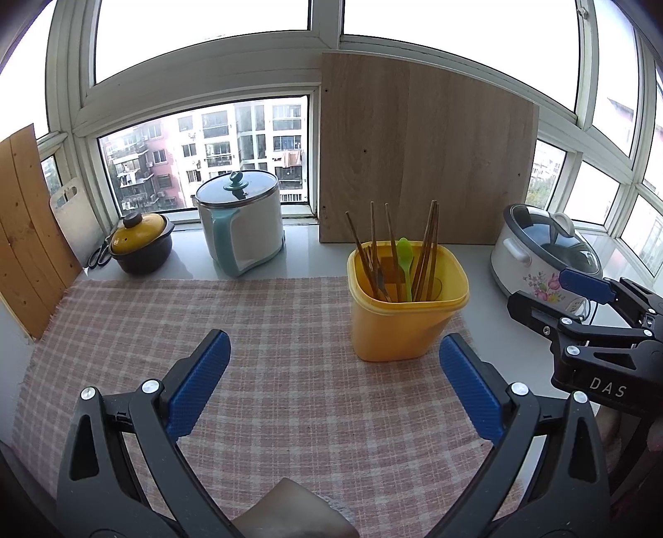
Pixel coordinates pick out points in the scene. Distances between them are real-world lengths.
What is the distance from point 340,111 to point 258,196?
0.225 metres

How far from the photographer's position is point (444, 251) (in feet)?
1.071

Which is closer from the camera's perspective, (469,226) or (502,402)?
(502,402)

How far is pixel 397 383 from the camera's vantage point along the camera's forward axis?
31.7cm

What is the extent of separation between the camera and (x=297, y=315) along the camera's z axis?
406 mm

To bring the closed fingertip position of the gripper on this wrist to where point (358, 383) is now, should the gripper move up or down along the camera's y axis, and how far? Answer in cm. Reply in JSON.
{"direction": "down", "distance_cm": 13.2}

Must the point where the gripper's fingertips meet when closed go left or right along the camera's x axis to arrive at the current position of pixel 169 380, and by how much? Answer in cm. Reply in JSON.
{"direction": "left", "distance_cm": 5.7}

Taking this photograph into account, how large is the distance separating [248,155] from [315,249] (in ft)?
0.958

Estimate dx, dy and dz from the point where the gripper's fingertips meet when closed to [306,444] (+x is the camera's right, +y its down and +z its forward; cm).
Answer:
(-3.2, 18.6, 11.9)

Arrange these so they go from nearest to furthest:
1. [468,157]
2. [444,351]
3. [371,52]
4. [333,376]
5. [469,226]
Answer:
[444,351], [333,376], [371,52], [468,157], [469,226]

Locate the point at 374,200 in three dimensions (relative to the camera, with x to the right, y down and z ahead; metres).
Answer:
(0.088, -0.130, 0.524)

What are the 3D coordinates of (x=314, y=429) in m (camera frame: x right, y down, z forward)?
(-0.022, 0.207, 0.266)

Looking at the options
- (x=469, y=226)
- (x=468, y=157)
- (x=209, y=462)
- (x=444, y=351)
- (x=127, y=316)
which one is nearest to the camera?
(x=444, y=351)

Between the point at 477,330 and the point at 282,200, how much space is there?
547mm

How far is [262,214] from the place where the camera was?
43.9 cm

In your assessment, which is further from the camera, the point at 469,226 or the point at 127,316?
the point at 469,226

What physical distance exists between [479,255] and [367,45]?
0.558 meters

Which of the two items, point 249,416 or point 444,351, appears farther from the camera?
point 249,416

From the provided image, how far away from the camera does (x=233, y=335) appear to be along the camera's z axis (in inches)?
14.53

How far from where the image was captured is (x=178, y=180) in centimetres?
57.7

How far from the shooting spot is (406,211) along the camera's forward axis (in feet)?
1.777

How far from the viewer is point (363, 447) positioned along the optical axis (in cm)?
24.7

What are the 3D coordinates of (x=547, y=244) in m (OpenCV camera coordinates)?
(0.477, -0.037, 0.417)

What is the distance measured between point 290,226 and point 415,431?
513mm

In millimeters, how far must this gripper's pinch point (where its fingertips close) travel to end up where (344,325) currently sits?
274

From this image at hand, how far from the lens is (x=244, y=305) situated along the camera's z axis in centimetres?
41.7

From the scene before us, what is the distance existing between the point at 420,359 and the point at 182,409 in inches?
13.80
